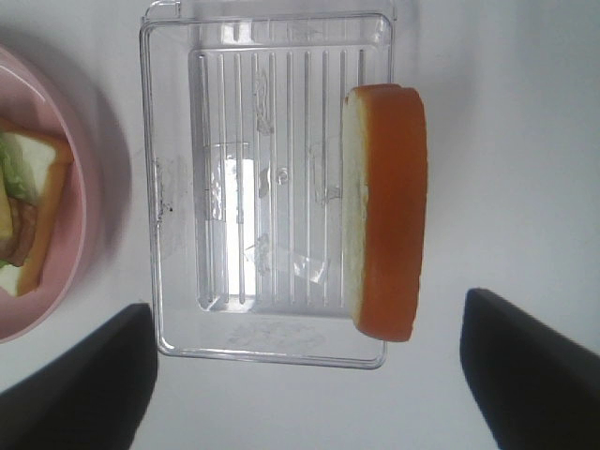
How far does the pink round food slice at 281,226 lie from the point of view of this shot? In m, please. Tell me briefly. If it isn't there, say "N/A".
N/A
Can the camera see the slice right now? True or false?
true
